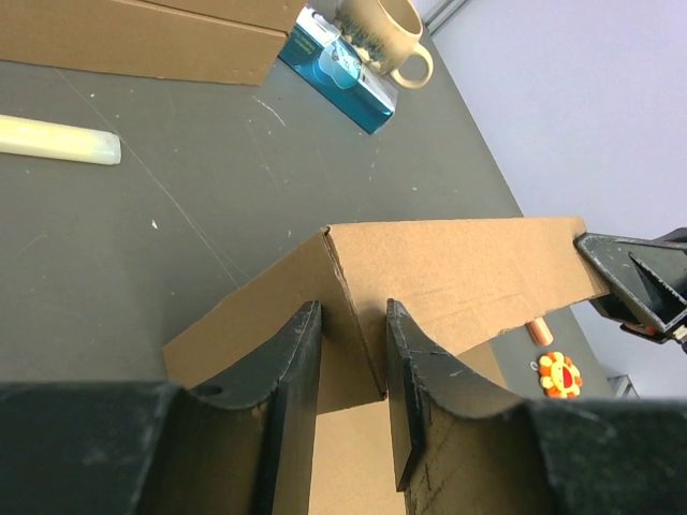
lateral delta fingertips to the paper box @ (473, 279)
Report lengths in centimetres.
right by 5.6 centimetres
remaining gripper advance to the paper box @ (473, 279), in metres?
0.036 metres
